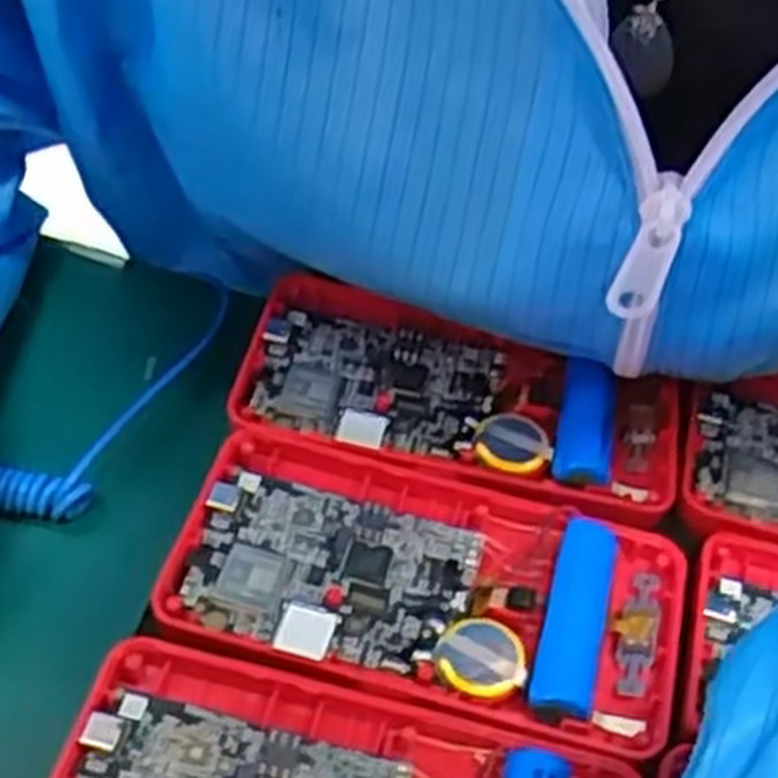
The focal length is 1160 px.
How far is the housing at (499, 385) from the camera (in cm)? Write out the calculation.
Edge pixels: (247, 345), (678, 456)
Physical span ≈ 12.3 cm
Apparent span = √((678 - 247)² + (456 - 345)²) = 445 px
Distance = focal length × physical span / apparent span = 1160 × 12.3 / 445 = 32.1 cm
